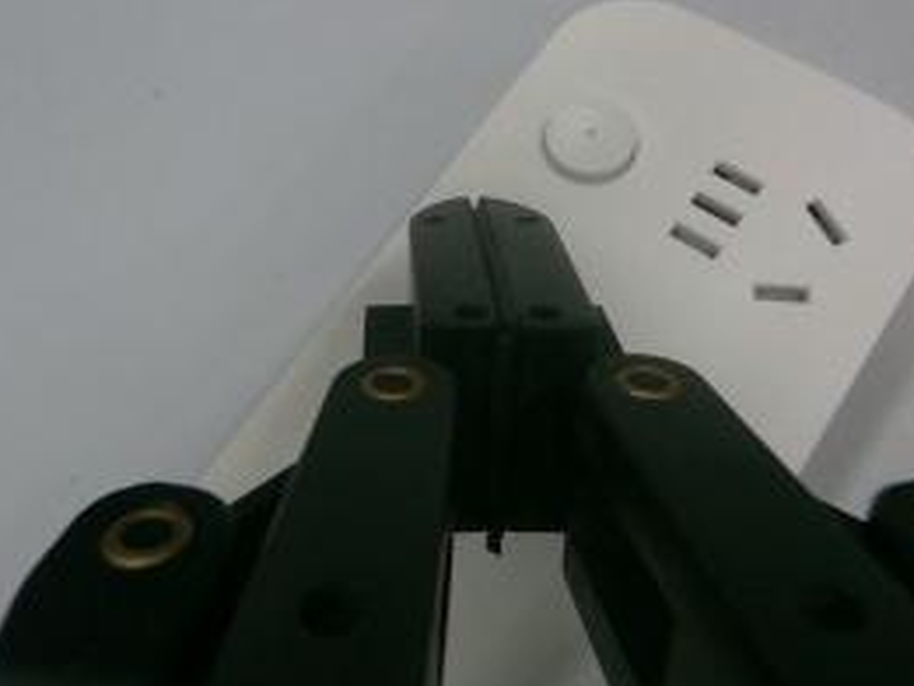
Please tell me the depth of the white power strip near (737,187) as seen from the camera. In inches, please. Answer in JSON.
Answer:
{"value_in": 4.6}
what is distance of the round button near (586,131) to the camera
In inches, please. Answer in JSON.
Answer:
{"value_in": 4.8}
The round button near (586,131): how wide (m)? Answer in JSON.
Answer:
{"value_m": 0.014}
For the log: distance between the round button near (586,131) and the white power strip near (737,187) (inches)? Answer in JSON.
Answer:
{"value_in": 1.0}
